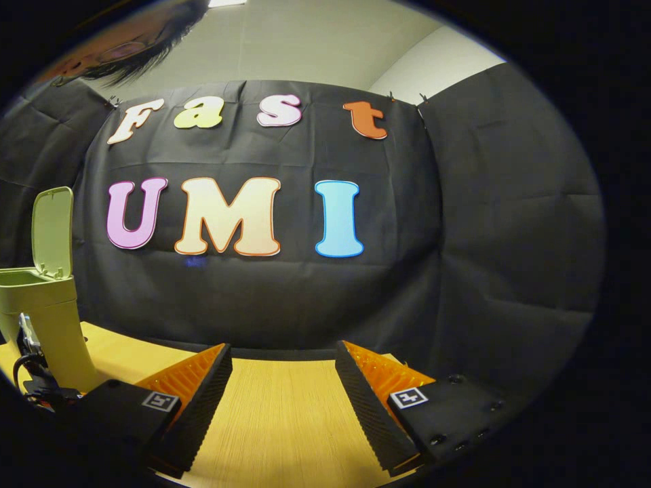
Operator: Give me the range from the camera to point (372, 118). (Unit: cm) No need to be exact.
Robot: 90 centimeters
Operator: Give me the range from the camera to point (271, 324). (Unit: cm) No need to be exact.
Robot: 69 centimeters
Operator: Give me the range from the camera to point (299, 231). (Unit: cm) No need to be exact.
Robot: 75 centimeters
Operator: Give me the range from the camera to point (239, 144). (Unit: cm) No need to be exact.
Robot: 75 centimeters
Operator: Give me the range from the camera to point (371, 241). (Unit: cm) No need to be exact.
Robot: 81 centimeters
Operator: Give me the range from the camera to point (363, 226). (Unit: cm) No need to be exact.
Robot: 81 centimeters
